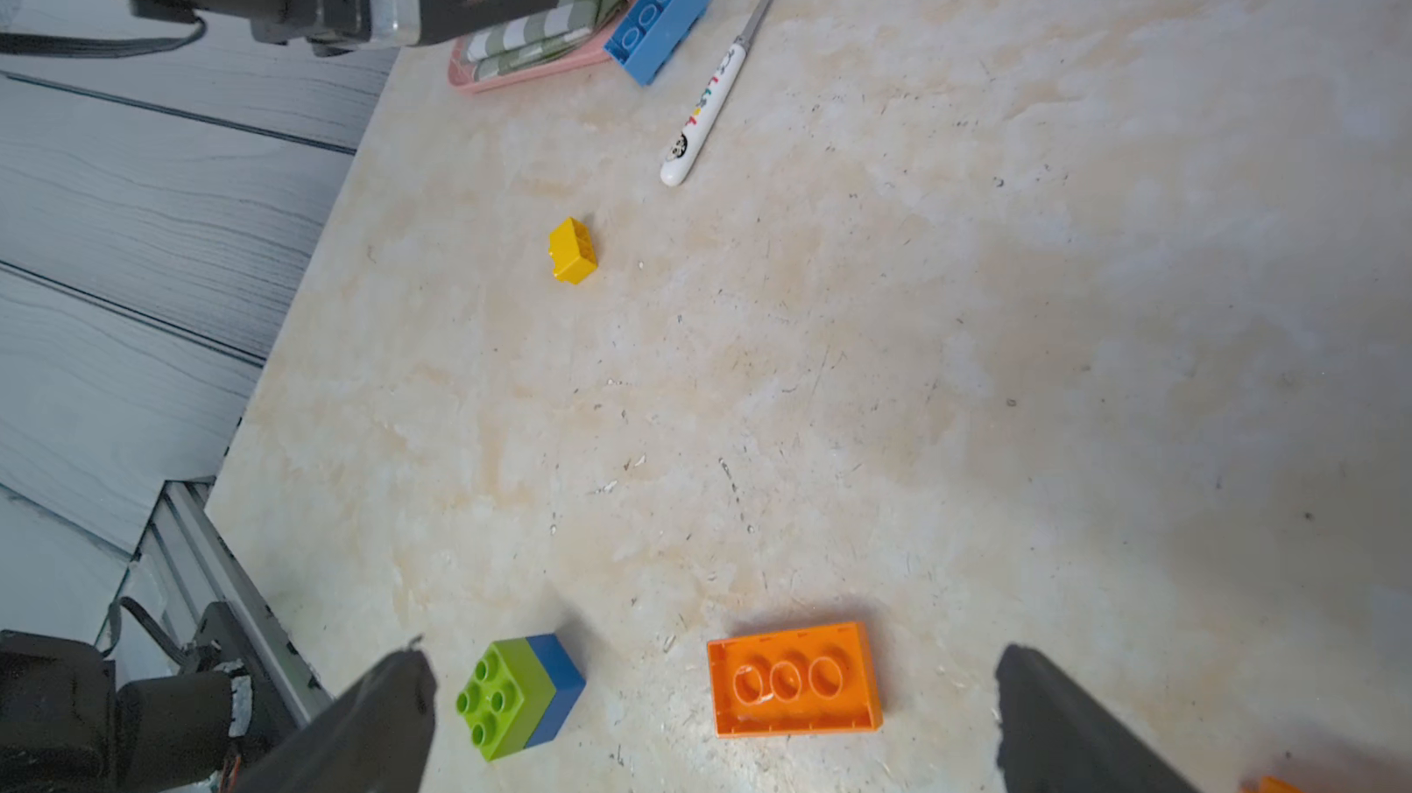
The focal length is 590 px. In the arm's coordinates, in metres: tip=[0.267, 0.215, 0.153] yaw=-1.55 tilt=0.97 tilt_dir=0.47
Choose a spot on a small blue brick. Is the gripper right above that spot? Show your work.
Small blue brick: at (548, 650)
Where the gripper would land: (933, 618)
Error right in the picture ≈ -0.175 m
Error up in the picture ≈ -0.018 m
Picture right, in the arm's axes = (cos(yaw), sin(yaw)) = (cos(-1.55), sin(-1.55)) = (0.021, -1.000)
Picture up, in the arm's axes = (-sin(yaw), cos(yaw)) = (1.000, 0.021)
Move = error right × picture right + error up × picture up = -0.175 × (0.021, -1.000) + (-0.018) × (1.000, 0.021) = (-0.022, 0.175) m
New position = tip + move = (0.267, 0.215) + (-0.022, 0.175) = (0.245, 0.390) m
Length of the move = √((-0.022)² + 0.175²) = 0.176 m
Lined up (within 0.02 m)? 0.176 ≥ 0.02, so no
